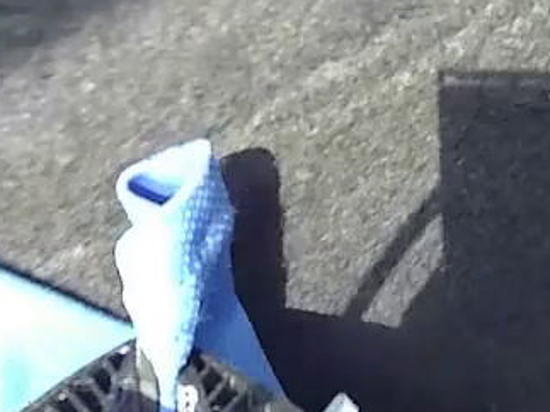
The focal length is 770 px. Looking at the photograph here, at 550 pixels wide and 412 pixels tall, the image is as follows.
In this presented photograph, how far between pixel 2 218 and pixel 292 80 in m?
0.069

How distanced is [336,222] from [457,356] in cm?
4.2

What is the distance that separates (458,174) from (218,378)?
7.2 cm

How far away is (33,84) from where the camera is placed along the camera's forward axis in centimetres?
15.9

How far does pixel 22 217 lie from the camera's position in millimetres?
165

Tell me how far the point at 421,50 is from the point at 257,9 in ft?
0.110

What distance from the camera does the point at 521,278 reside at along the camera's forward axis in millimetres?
171

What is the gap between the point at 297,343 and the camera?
0.568ft

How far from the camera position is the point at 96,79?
159 millimetres

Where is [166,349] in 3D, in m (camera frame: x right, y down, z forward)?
(-0.018, 0.024, 0.126)

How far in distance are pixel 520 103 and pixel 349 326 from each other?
0.192 feet

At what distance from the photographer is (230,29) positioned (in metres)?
0.157

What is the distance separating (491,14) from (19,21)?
9.3cm

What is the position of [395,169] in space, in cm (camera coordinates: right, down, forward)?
(2.5, -0.8, 16.5)

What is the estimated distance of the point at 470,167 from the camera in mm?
165

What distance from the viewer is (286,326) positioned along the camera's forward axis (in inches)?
6.77

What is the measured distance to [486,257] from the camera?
169mm

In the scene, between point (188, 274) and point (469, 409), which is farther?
point (469, 409)

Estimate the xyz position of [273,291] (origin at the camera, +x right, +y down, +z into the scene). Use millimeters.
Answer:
(0, 19, 170)
